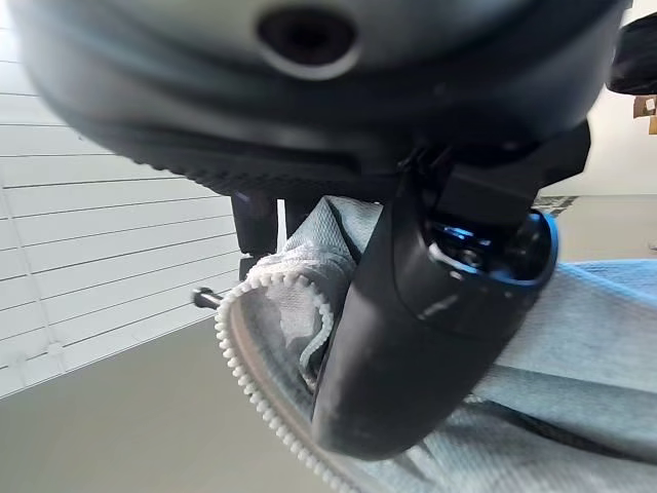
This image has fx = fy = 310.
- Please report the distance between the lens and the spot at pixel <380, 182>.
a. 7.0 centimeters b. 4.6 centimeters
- a
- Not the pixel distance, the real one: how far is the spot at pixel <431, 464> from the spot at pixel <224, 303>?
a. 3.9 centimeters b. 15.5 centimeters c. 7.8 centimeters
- c
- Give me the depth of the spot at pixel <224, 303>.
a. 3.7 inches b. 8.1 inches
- a
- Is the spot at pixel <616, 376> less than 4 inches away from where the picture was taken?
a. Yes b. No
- a
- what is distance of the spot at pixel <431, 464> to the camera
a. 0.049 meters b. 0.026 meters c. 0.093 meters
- c
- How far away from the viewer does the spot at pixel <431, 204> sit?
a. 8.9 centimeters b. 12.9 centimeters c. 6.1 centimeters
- c
